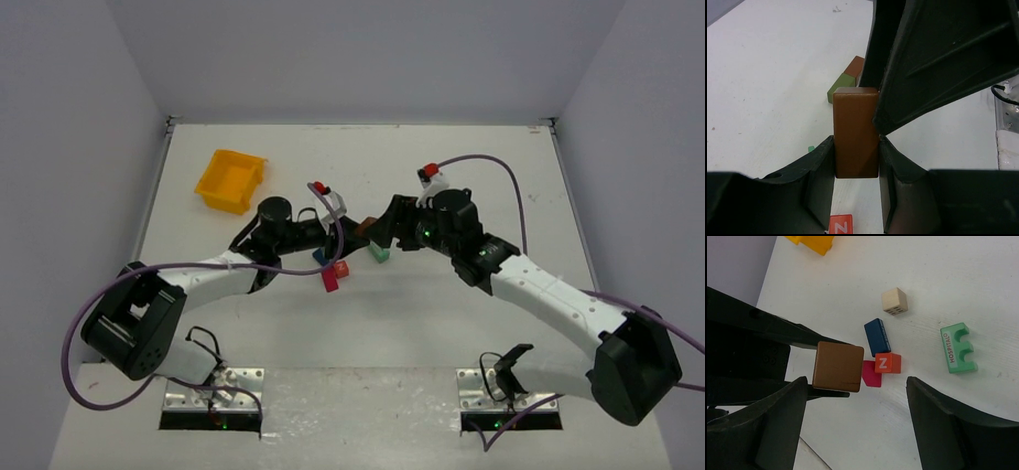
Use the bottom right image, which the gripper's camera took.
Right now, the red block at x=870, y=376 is 19 cm from the gripper tips.
